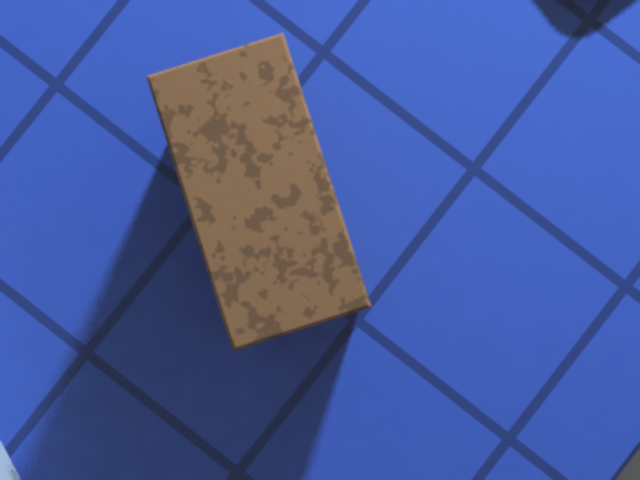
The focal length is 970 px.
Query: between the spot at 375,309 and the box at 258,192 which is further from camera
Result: The spot at 375,309 lies farther out.
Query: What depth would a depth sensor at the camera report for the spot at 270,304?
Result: The spot at 270,304 sits about 23.0 cm away.
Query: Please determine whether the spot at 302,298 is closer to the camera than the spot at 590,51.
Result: yes
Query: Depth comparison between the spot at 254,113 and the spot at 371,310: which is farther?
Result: The spot at 371,310 is the farther one.
